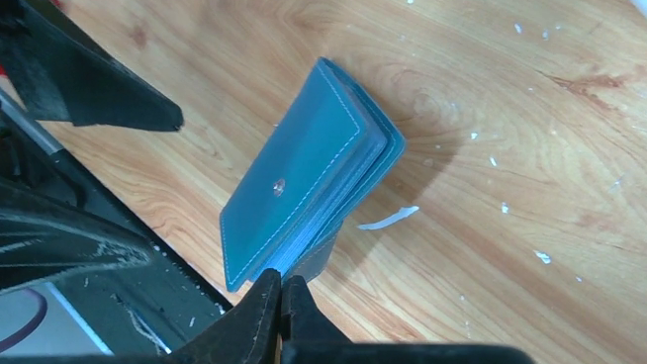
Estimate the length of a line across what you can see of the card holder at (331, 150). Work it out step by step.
Actual span ≈ 10.2 cm
Opposite edges: (249, 279), (368, 94)
Span in the image = √((368 − 249)² + (279 − 94)²) = 220 px
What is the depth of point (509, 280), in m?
0.191
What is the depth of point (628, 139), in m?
0.160
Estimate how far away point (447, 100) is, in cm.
19.1
